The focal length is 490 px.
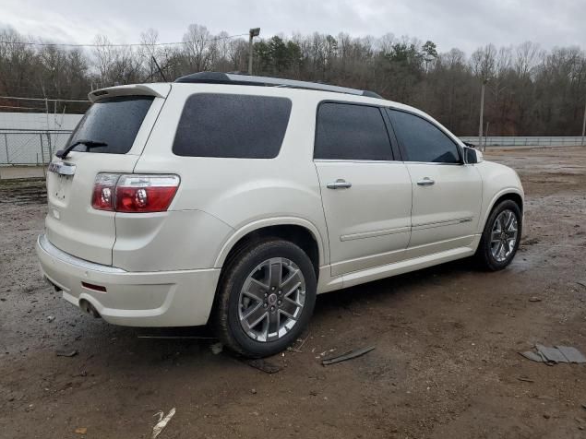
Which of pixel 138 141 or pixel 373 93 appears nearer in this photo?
pixel 138 141

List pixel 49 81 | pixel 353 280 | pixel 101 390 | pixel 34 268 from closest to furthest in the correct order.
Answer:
pixel 101 390 → pixel 353 280 → pixel 34 268 → pixel 49 81

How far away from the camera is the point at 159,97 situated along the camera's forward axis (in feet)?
10.1

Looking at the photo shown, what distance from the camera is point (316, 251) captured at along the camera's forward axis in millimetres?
3625

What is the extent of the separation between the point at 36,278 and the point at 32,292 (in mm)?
481

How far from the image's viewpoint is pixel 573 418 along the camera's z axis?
2690 mm

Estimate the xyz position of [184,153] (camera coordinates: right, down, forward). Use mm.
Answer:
(-660, -400, 2971)

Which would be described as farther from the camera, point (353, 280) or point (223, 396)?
point (353, 280)

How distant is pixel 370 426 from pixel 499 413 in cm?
75

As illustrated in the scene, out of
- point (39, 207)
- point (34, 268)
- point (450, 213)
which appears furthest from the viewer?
point (39, 207)

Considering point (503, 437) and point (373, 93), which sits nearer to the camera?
point (503, 437)

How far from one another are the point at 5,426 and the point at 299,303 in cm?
188

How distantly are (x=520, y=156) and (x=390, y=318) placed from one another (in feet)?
128

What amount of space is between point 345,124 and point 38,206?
8926 mm

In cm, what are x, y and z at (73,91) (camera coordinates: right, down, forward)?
(-2013, -1172, 4493)

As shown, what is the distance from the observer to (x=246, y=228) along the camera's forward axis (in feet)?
10.2

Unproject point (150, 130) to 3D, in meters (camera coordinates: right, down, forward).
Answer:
(-0.86, -0.54, 2.96)

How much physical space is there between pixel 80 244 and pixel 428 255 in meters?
3.06

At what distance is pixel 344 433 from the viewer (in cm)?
256

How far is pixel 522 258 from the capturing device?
6064 mm

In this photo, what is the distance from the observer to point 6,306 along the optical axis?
440cm

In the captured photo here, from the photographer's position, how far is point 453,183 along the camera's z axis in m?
4.68

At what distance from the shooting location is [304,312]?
11.6ft
